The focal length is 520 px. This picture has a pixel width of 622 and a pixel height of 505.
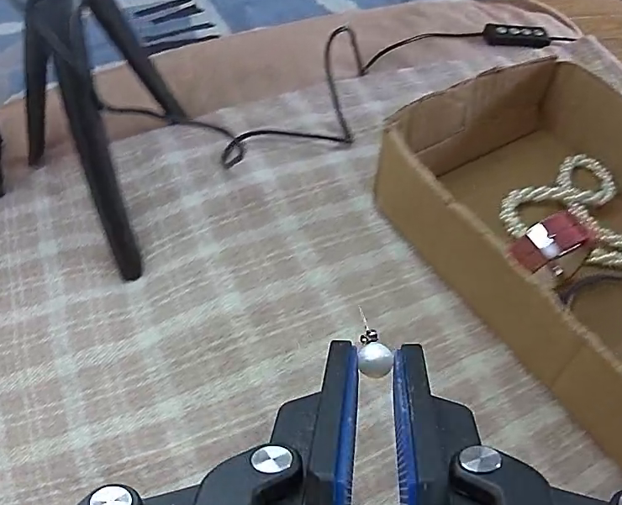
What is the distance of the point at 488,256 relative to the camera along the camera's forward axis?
215mm

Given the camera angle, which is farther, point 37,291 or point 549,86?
point 549,86

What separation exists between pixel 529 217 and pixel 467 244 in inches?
3.55

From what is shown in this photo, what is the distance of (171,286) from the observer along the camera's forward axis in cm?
26.6

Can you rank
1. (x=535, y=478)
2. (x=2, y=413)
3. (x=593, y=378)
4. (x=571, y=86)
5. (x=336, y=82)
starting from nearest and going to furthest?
(x=535, y=478), (x=593, y=378), (x=2, y=413), (x=571, y=86), (x=336, y=82)

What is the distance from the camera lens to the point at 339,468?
0.08 m

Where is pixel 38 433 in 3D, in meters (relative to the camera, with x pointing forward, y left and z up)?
(0.213, 0.132, -0.087)

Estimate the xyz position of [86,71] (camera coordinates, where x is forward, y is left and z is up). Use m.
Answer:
(0.226, 0.112, 0.086)

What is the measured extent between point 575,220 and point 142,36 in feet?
1.38

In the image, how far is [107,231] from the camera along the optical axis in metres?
0.27

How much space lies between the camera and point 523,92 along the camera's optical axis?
1.027ft

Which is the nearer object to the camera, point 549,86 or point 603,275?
point 603,275

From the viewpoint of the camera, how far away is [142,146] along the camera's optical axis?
0.33 m

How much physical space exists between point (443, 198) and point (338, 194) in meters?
0.09

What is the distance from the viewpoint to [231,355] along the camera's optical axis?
0.24 meters

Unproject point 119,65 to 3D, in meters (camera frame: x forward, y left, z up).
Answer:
(0.390, 0.162, 0.152)

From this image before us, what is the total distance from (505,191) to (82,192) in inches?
10.50

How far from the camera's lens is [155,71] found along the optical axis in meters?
0.30

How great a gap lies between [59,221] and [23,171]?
2.51 inches

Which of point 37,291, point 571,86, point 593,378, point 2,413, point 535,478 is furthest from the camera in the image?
point 571,86

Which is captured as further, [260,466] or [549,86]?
[549,86]

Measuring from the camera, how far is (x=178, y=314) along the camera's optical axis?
0.26 metres

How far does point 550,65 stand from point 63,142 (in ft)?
1.12
